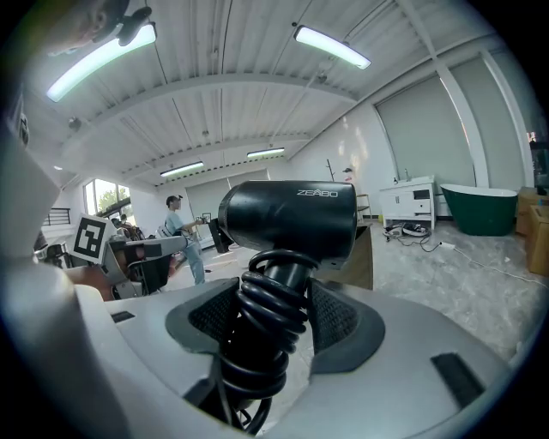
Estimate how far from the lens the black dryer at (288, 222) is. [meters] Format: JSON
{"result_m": 0.10}
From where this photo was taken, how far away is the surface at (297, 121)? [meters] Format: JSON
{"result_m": 2.95}
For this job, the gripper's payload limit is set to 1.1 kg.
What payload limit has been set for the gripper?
The payload limit is set to 1.1 kg.
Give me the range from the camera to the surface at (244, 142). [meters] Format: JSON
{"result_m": 3.19}
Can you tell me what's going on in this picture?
A wide-angle view shows a black hair dryer with its cord wrapped around the handle between the gripper's jaws, in a bright room with a person standing in the background and a green bathtub to the right.
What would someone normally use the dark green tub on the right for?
It is normally used for taking a bath.
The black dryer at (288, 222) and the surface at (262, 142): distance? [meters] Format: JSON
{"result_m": 3.91}
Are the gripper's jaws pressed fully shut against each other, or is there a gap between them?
There is a gap between the jaws, with a cord-wrapped handle in it.
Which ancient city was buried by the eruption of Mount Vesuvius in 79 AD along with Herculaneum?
Pompeii was buried by that eruption.
